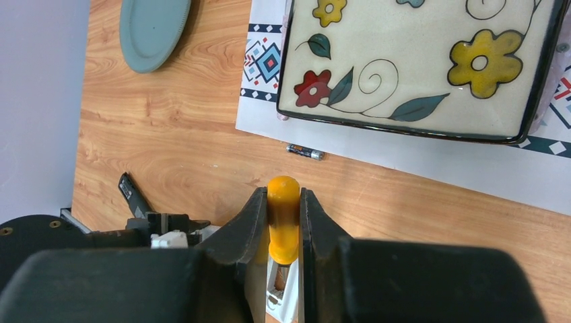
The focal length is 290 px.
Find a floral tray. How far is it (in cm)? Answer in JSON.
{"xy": [421, 67], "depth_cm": 23.2}
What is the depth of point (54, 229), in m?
0.174
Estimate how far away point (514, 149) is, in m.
0.203
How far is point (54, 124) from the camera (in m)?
0.696
